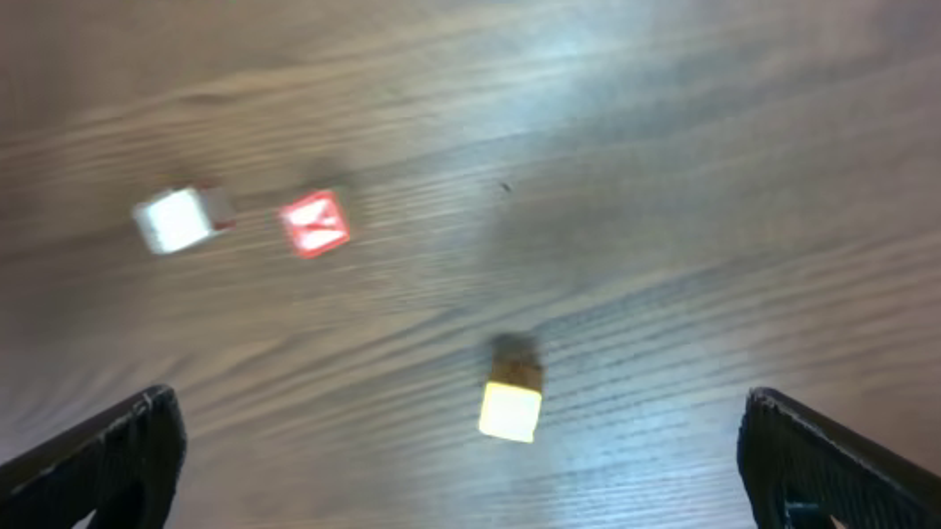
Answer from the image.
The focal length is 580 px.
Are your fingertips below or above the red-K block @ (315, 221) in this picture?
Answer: below
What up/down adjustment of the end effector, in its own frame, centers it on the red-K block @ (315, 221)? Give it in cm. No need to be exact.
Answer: down: 7 cm
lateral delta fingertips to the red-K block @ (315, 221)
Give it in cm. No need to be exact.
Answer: left: 8 cm
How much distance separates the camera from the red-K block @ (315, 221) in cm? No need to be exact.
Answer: 31 cm
